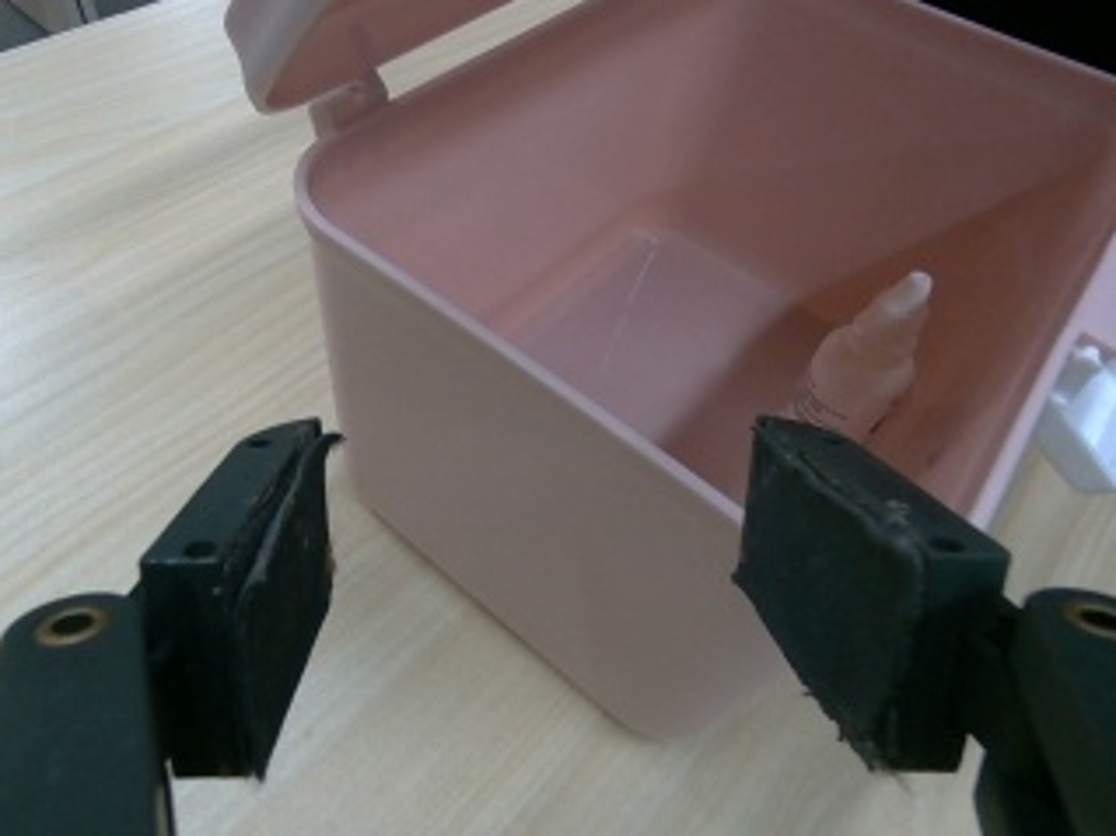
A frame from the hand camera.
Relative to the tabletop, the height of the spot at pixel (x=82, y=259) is 0.0 inches.
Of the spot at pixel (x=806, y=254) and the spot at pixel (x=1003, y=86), the spot at pixel (x=806, y=254) is lower.
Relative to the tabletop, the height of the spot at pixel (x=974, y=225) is 3.0 inches.
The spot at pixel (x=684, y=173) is 1.6 inches above the tabletop.
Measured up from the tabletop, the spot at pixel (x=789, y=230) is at 1.4 inches.
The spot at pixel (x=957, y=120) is 4.0 inches above the tabletop.
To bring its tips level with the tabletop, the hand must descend 5.5 inches.
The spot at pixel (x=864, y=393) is 1.8 inches above the tabletop.
